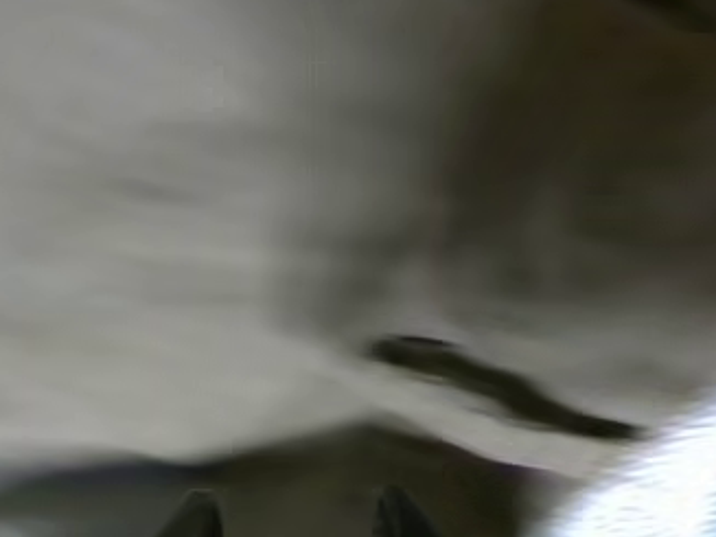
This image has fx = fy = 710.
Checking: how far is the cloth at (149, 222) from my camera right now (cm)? 15.8 centimeters.
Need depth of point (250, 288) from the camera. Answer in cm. 15.8 centimeters.
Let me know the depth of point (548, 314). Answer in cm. 14.7 centimeters.
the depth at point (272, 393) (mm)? 166 millimeters.
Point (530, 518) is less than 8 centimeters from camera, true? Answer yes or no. No.
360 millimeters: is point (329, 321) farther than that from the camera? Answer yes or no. No.
